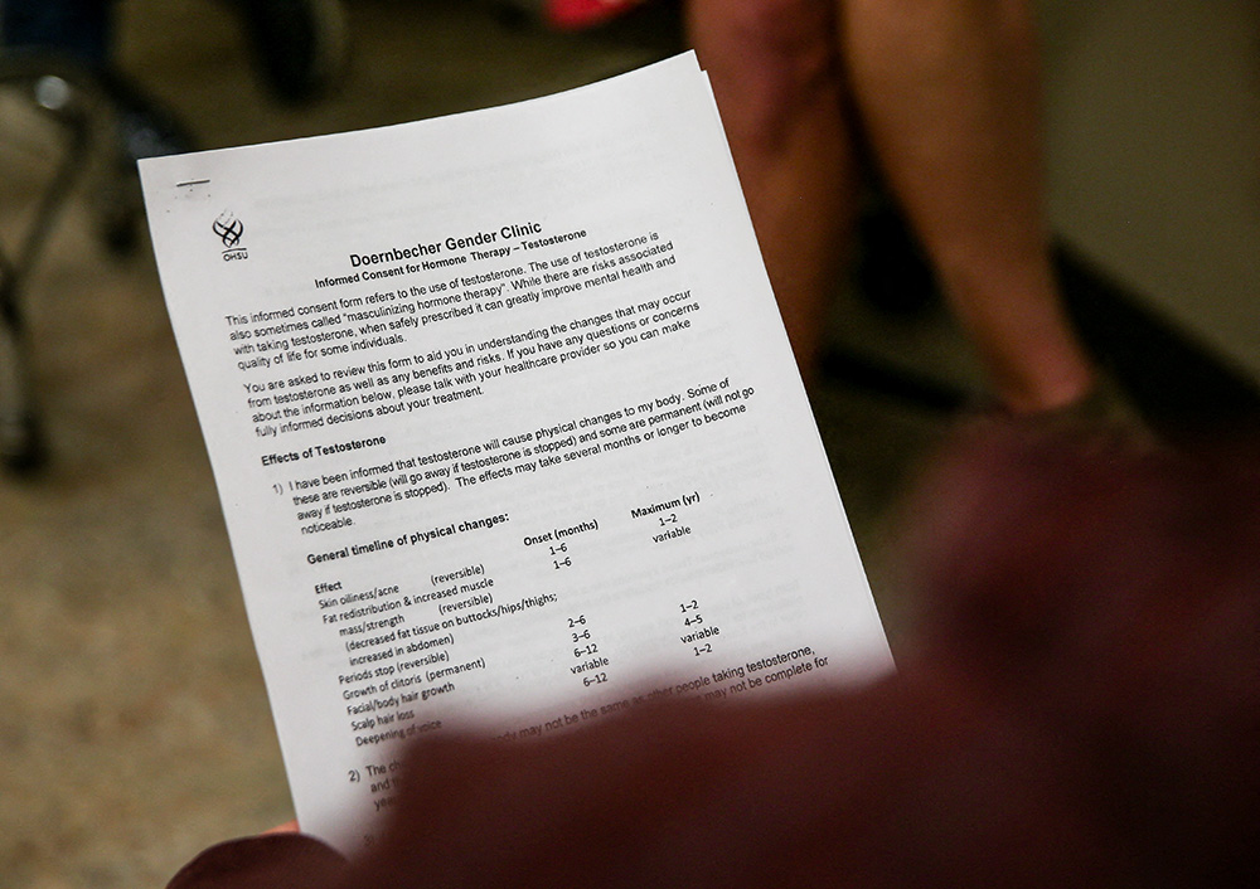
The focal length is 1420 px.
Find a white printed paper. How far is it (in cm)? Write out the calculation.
Position in the image: (500, 426)
Opposite edges: (311, 142), (677, 696)
Size in pixels = √((677 − 311)² + (696 − 142)²) = 664 px
Physical size ≈ 24.5 cm
Distance from the camera = focal length × physical size / size in pixels = 1420 × 24.5 / 664 = 52.4 cm
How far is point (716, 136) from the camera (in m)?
0.56
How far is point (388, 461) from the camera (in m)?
0.52
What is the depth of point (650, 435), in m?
0.53
